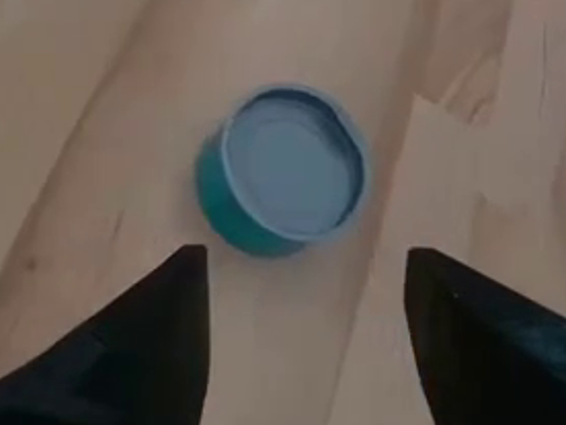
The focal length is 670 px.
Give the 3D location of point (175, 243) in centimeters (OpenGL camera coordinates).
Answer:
(-4.3, -1.2, -26.7)

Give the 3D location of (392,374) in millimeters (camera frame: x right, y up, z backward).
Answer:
(47, -69, -293)

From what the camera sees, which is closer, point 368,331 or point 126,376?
point 126,376

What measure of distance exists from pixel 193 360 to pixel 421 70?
0.940 ft

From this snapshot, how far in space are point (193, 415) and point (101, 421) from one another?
3.9cm

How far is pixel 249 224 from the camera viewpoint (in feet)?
0.838

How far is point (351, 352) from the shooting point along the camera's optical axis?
287 millimetres

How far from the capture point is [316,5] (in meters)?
0.329

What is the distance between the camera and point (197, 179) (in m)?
0.276

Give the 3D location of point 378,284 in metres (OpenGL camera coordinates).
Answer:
(0.042, -0.032, -0.301)

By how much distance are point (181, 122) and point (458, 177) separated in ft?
0.472

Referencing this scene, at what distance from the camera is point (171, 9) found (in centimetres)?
29.4

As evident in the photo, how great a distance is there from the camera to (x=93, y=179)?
259 mm

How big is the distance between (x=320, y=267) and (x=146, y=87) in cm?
10.8

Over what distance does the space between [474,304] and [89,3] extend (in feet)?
0.797

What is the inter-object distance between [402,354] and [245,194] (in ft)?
0.345

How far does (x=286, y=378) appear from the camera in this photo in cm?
27.2

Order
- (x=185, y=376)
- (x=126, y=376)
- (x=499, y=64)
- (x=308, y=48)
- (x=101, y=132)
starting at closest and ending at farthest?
(x=126, y=376)
(x=185, y=376)
(x=101, y=132)
(x=308, y=48)
(x=499, y=64)

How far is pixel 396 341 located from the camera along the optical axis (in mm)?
297

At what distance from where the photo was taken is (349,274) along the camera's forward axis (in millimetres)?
297

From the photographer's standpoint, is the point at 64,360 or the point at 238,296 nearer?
the point at 64,360

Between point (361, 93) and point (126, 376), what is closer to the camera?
point (126, 376)

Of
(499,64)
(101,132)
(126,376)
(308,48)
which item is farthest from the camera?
(499,64)
